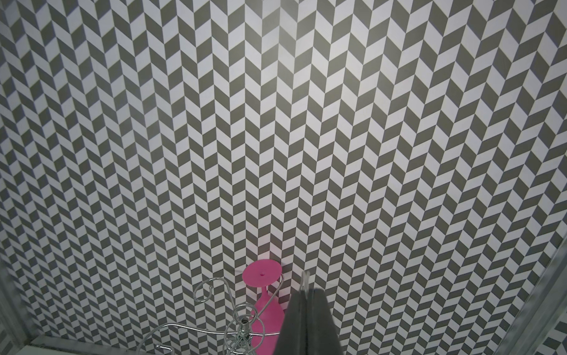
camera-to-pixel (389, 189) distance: 13.5 inches
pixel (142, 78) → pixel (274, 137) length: 8.8 inches
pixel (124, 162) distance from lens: 15.0 inches
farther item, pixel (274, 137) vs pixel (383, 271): pixel (383, 271)
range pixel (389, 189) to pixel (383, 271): 6.2 inches
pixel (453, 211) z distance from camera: 13.6 inches
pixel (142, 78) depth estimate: 12.9 inches
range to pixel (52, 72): 13.4 inches
